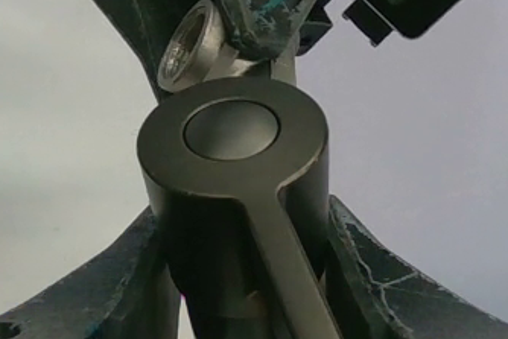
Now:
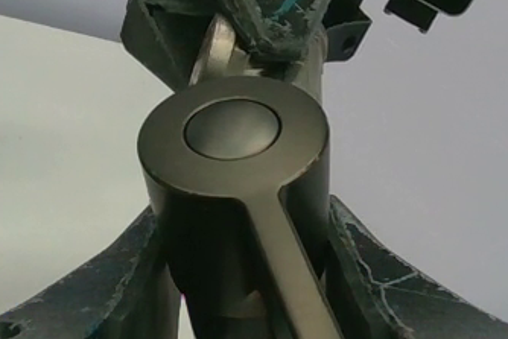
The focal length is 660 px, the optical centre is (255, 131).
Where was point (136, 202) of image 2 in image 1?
[88, 121]
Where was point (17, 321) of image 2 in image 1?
on the gripper
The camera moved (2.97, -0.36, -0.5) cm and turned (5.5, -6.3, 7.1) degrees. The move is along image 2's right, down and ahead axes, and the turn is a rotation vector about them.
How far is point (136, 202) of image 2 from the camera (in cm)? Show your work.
Match in image 1: (88, 121)
Lens distortion: small
Corrected for the turn = (88, 121) rotated by (-5.5, 6.3, -7.1) degrees = (167, 200)
Shift in x = 167 - 136 = 31 px
Pixels from centre = 167 - 255 = -88 px
Depth = (focal length * move right - pixels from centre * move ahead) / shift = (660 * 2.97 - (-88) * (-0.5)) / 31 = (1960.2 - 44) / 31 = 1916.2 / 31 = 61.8 cm
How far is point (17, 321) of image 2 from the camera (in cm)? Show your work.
Match in image 1: it moves with the camera, so can't triangulate
Estimated depth ≈ 7.8 cm
